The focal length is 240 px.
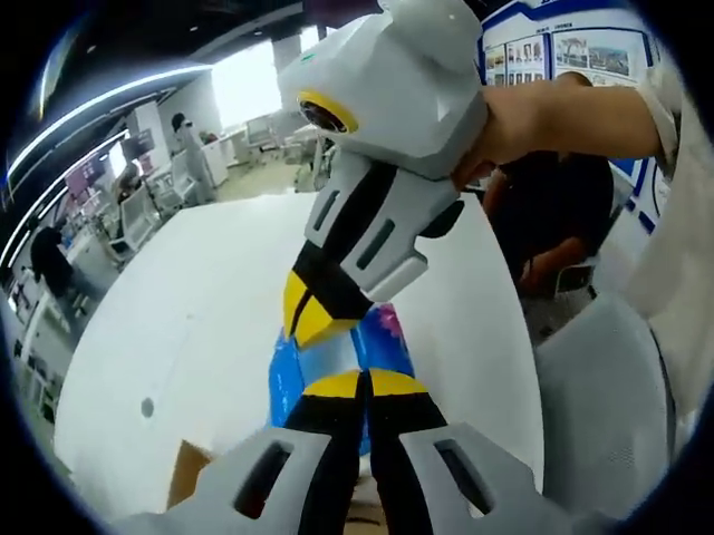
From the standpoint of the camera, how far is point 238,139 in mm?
3568

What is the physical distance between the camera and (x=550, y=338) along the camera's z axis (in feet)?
0.83

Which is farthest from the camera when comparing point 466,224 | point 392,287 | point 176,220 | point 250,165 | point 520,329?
point 250,165

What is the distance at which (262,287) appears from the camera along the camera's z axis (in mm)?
410

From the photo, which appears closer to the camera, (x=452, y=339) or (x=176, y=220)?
(x=452, y=339)

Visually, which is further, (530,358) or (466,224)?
(466,224)

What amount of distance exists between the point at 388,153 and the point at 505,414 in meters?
0.31

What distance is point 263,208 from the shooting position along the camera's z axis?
653mm

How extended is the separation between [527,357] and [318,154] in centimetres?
226.4

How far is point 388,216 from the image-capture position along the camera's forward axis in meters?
0.10

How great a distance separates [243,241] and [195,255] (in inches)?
6.17

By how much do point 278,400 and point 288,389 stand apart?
1.1 cm

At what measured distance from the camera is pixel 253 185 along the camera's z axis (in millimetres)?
2956

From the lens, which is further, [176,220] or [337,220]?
[176,220]

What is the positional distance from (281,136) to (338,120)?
432.8 cm

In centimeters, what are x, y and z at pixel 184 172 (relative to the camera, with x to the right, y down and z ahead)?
(-227.7, -118.0, 214.4)

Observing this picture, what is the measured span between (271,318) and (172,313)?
0.857 feet

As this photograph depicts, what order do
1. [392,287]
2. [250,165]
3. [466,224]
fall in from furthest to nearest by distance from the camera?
[250,165] → [466,224] → [392,287]

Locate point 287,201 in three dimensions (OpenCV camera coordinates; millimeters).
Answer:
(-236, -195, 666)

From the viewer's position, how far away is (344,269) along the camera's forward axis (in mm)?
117

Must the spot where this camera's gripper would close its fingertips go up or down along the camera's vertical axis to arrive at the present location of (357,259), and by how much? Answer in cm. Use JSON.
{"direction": "up", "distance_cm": 5.4}

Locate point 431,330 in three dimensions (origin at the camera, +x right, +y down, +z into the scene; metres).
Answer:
(0.093, 0.092, 0.319)

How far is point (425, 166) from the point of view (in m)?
0.08

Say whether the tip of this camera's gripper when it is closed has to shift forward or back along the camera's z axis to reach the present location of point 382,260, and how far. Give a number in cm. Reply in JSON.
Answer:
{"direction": "back", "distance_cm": 1.9}

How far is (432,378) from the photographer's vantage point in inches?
10.46

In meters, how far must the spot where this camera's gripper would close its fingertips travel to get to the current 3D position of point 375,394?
0.05

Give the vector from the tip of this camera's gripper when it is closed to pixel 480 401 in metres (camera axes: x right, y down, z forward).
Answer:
(0.144, 0.117, 0.107)
